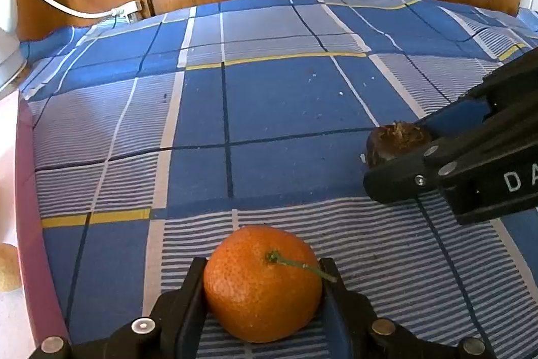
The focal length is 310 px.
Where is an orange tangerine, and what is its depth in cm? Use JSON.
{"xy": [263, 282], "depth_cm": 8.9}
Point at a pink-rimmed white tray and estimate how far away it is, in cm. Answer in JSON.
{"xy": [27, 187], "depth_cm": 14.4}
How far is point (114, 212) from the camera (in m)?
0.151
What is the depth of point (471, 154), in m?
0.075
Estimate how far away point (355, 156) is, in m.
0.171
